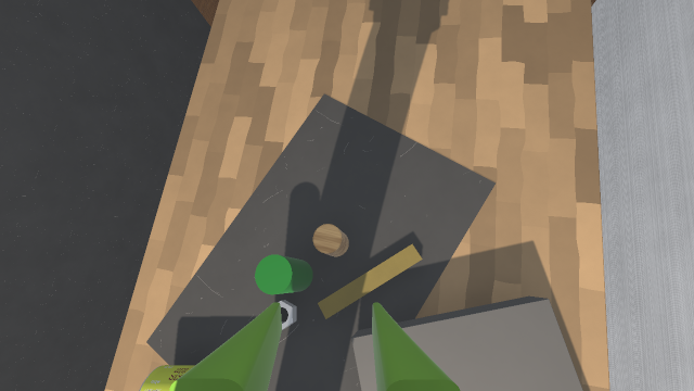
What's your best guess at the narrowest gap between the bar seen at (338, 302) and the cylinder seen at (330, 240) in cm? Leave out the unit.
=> 4
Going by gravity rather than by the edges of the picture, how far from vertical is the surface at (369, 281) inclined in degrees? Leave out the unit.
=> 89
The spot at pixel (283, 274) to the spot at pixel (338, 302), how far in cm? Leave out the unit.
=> 9
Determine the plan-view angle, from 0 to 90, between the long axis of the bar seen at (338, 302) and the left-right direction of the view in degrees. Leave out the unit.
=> 31
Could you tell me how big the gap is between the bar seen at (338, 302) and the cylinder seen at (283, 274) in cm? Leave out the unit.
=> 3
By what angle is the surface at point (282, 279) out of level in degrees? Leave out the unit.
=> 1
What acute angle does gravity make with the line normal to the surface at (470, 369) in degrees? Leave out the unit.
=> 0
